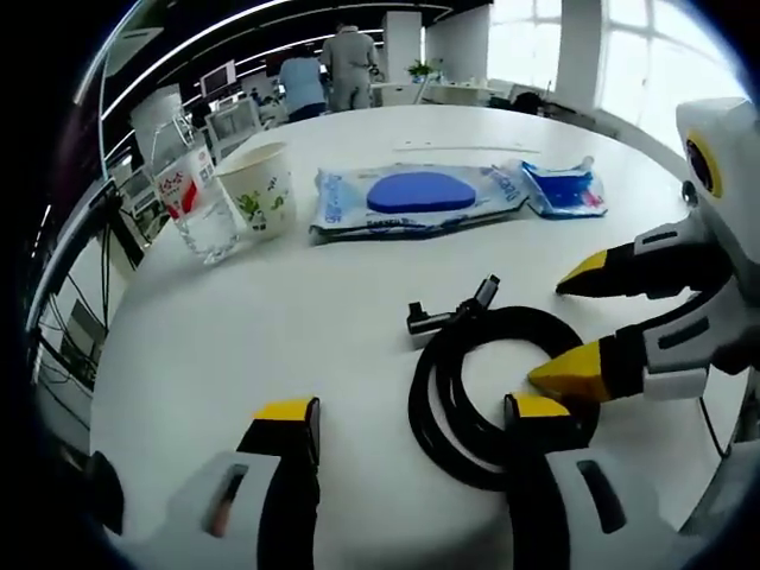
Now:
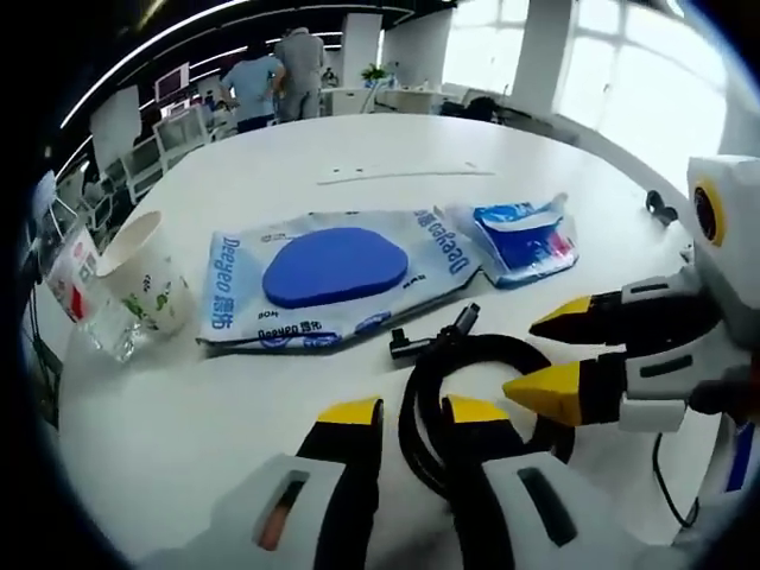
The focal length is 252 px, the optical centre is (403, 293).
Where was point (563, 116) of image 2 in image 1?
[605, 112]
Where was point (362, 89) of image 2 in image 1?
[410, 84]
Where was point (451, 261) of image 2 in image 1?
[507, 194]
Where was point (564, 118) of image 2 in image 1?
[606, 113]
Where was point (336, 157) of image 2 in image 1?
[405, 134]
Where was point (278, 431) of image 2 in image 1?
[379, 285]
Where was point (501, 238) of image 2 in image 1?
[543, 182]
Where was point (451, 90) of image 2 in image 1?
[497, 86]
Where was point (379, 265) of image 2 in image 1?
[455, 192]
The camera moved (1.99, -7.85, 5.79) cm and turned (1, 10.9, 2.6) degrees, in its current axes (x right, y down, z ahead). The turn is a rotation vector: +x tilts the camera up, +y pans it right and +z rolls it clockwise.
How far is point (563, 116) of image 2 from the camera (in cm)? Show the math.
In image 1: (605, 112)
Lens distortion: too large to triangulate
Estimated depth: about 170.0 cm
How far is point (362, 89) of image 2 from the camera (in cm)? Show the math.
In image 1: (410, 84)
Lens distortion: too large to triangulate
Estimated depth: about 210.5 cm
